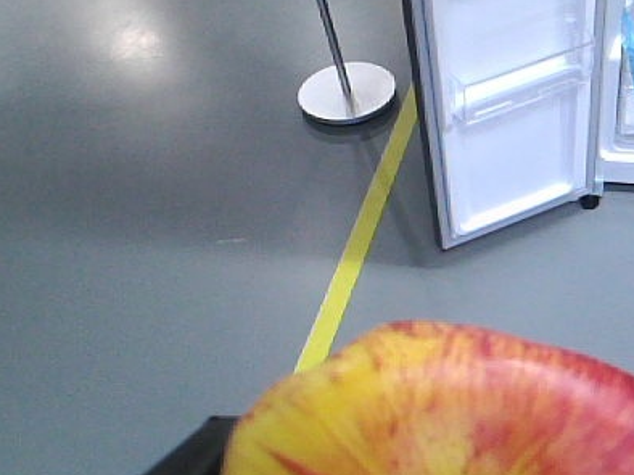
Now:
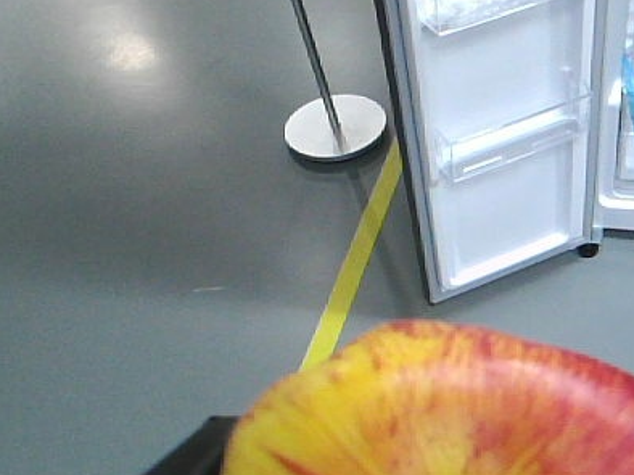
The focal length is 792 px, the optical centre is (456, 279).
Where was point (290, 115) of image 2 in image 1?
[303, 81]
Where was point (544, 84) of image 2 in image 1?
[551, 33]
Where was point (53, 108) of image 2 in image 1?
[73, 78]
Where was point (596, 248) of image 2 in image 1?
[597, 200]
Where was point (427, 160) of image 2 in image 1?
[441, 106]
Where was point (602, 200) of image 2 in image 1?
[603, 153]
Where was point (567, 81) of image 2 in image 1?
[571, 31]
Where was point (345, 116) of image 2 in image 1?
[356, 82]
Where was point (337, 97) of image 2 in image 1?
[348, 64]
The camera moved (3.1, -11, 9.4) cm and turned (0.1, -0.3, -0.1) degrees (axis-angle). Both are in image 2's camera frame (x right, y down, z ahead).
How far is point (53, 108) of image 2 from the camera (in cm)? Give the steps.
Match in image 1: (73, 78)
Lens distortion: small
With the camera's turn undone = (73, 78) rotated by (-0.1, 0.3, 0.1) degrees = (79, 79)
Shift in y = 79 − 108 = -29 px
Pixels from centre = 79 − 279 = -200 px
Depth = (focal length × move down − pixels from centre × move ahead) / shift = (792 × (-11) − (-200) × 9.4) / (-29) = (-8712 − (-1880)) / (-29) = -6832 / (-29) = 235.6 cm
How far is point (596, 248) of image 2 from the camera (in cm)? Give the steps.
Match in image 1: (597, 200)
Lens distortion: small
With the camera's turn undone = (597, 200) rotated by (-0.1, 0.3, 0.1) degrees = (601, 202)
Shift in y = 202 − 248 = -46 px
Pixels from centre = 202 − 279 = -77 px
Depth = (focal length × move down − pixels from centre × move ahead) / shift = (792 × (-11) − (-77) × 9.4) / (-46) = (-8712 − (-723.8)) / (-46) = -7988.2 / (-46) = 173.7 cm
